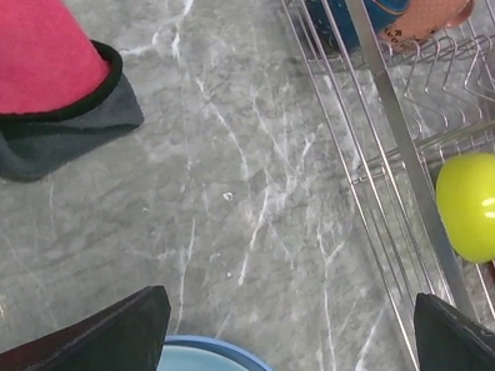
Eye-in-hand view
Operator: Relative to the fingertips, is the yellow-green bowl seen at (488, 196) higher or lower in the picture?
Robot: Higher
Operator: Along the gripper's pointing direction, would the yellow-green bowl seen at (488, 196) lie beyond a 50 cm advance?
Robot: no
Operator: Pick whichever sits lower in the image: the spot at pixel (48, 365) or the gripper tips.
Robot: The spot at pixel (48, 365)
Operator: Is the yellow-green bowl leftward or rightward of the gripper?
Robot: Right!
